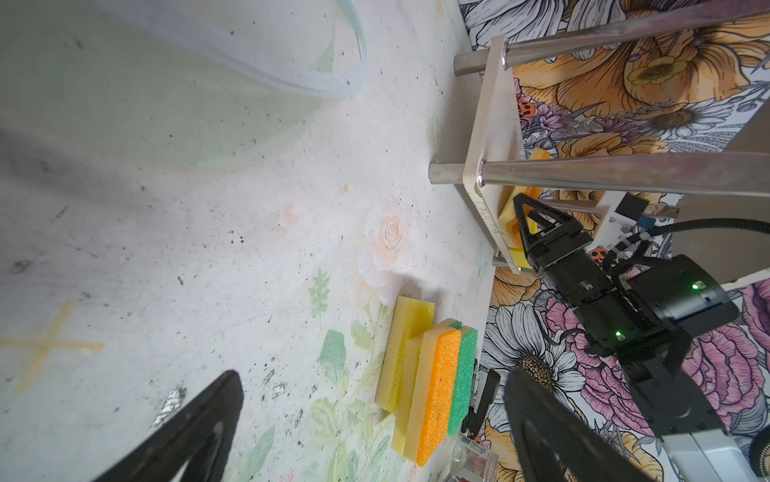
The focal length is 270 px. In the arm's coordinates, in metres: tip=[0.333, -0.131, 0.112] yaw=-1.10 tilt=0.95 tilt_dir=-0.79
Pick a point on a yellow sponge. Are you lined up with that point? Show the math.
Yellow sponge: pixel (413, 312)
Spot straight below the gripper: (232, 301)
Offset right in the picture ≈ 0.184 m
Offset up in the picture ≈ -0.078 m
Picture right, in the arm's axes = (cos(yaw), sin(yaw)) = (cos(-1.10), sin(-1.10)) = (0.454, -0.891)
Picture up, in the arm's axes = (-sin(yaw), cos(yaw)) = (0.891, 0.454)
Move = offset right × picture right + offset up × picture up = 0.184 × (0.454, -0.891) + (-0.078) × (0.891, 0.454) = (0.014, -0.199) m
New position = tip + move = (0.333, -0.131) + (0.014, -0.199) = (0.347, -0.330) m
Distance to move = √(0.014² + (-0.199)²) = 0.199 m
Lined up (within 0.02 m)? 0.199 ≥ 0.02, so no
